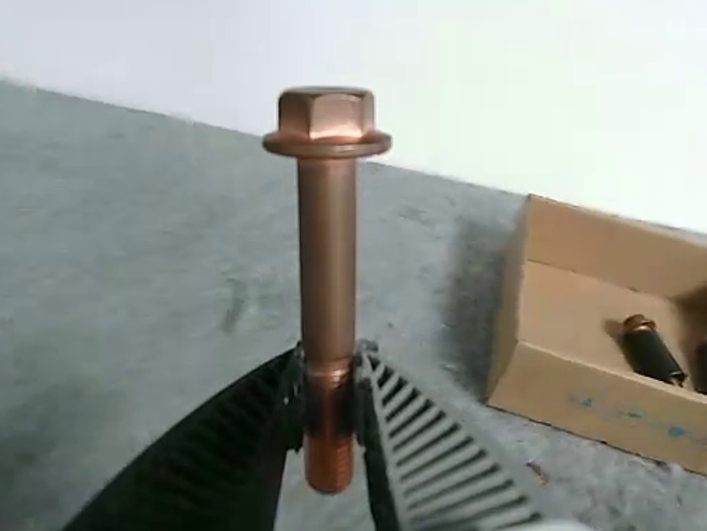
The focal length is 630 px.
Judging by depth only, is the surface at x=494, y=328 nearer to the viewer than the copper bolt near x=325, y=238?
no

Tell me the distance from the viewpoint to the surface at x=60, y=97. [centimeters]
around 53.3 centimeters

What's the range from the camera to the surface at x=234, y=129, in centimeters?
around 53.3 centimeters

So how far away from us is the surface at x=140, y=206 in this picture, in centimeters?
around 43.4 centimeters

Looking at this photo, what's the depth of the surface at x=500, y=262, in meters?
around 0.447 meters

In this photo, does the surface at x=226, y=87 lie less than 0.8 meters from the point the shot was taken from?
yes

